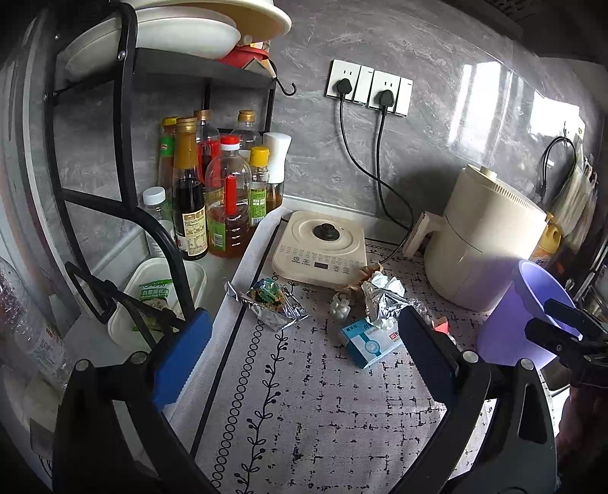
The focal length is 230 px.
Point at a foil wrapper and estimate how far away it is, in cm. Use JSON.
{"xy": [274, 303], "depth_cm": 30.8}
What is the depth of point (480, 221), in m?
0.32
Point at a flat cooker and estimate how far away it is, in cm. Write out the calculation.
Pixel: (321, 247)
Opposite edges: (279, 240), (367, 260)
Size in the image = √((367 − 279)² + (260 − 240)²) = 90 px
Actual size ≈ 17.4 cm
Distance from the camera = focal length × actual size ÷ size in the image = 230 × 17.4 ÷ 90 = 44.5 cm
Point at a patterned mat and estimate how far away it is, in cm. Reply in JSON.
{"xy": [323, 410], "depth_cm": 22.7}
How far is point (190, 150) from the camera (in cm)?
30.5
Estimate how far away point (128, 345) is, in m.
0.22
